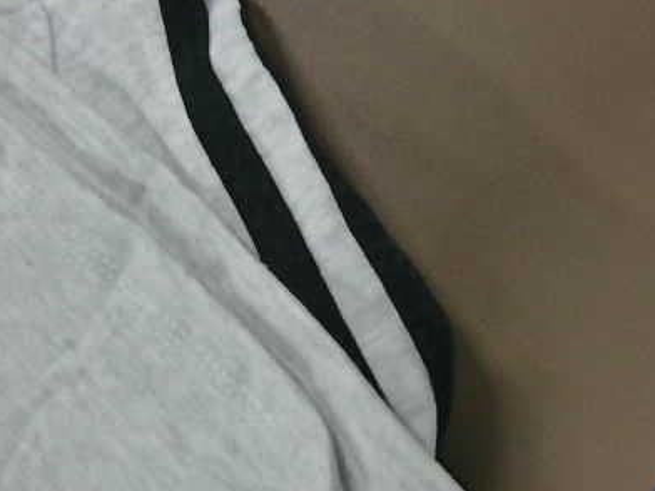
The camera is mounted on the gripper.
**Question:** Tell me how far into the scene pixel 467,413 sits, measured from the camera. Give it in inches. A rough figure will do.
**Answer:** ~8 inches

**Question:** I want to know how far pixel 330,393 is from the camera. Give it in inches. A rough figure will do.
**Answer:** ~7 inches

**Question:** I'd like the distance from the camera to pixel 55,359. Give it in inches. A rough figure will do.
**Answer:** ~8 inches

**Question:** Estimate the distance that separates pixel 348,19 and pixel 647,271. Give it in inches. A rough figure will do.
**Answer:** ~4 inches

